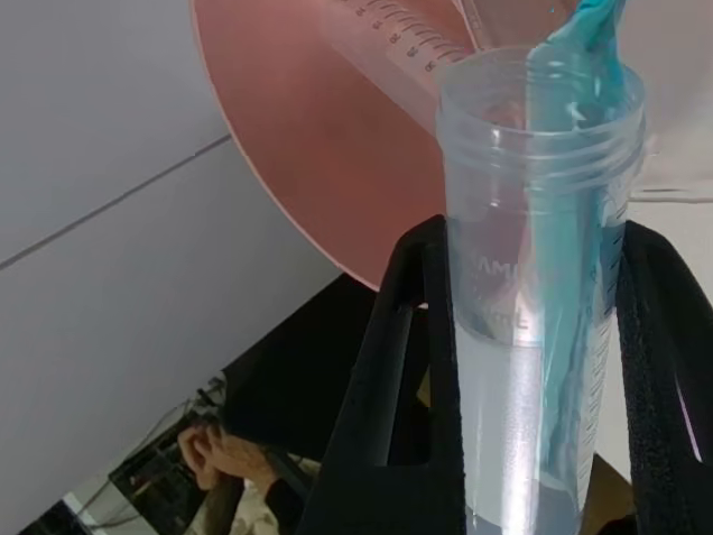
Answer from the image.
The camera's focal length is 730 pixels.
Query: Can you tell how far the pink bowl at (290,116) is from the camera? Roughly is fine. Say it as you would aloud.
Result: thirty centimetres
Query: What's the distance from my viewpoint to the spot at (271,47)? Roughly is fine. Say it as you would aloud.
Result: twenty-nine centimetres
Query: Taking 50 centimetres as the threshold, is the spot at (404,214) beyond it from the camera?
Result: no
